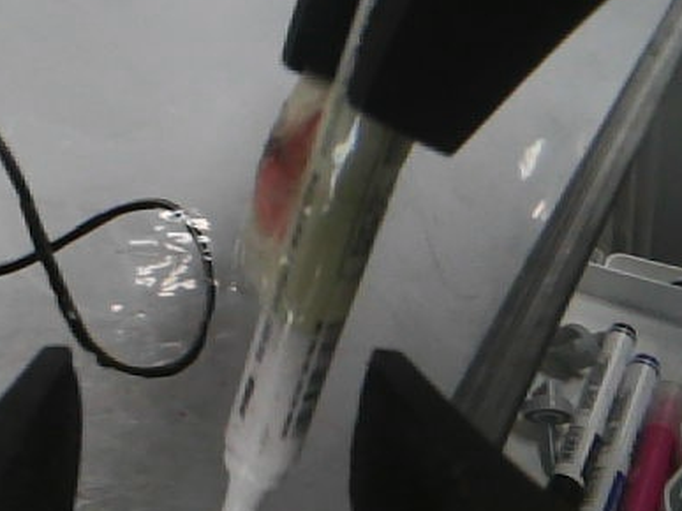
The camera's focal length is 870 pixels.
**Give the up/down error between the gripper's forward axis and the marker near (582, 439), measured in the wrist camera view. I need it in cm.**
Roughly 21.8 cm down.

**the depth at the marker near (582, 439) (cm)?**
Its depth is about 44.8 cm.

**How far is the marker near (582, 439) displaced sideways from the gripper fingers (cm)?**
My estimate is 19.1 cm to the right.

